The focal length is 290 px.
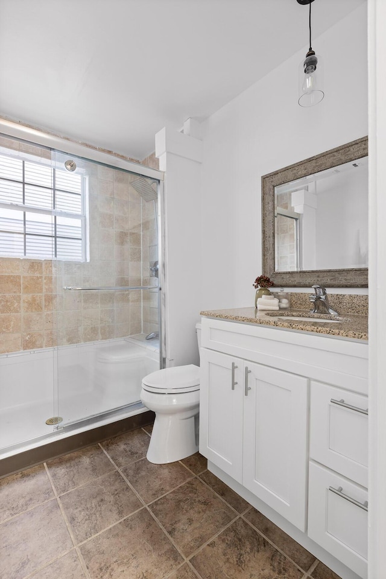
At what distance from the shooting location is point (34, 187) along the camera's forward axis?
2623 millimetres

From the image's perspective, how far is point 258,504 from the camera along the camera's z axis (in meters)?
1.38

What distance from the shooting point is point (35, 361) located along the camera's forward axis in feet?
8.05

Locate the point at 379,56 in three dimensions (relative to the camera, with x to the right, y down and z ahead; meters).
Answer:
(0.33, -0.41, 0.51)

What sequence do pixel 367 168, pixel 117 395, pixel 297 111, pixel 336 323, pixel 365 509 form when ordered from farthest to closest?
1. pixel 117 395
2. pixel 297 111
3. pixel 367 168
4. pixel 336 323
5. pixel 365 509

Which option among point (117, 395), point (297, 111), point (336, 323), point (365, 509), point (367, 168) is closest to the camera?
point (365, 509)

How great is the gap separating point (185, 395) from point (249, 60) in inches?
85.4

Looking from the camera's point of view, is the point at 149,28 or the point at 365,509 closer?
the point at 365,509

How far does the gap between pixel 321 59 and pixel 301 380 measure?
1498 mm

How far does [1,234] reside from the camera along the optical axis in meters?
2.46

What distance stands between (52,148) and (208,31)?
3.80ft

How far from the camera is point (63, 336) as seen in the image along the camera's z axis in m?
1.91

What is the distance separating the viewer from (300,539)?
120 cm

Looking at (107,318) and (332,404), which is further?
(107,318)

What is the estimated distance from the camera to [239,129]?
2193mm

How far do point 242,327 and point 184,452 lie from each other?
95 centimetres

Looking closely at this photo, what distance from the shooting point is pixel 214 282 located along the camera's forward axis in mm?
2428

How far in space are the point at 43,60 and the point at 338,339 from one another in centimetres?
236

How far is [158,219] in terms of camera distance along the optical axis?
237 cm

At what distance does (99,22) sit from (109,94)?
619 mm

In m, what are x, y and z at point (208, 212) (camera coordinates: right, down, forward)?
(0.14, -0.66, 2.48)

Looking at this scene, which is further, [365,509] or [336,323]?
[336,323]

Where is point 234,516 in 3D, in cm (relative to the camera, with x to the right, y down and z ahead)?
(19, 106, 134)
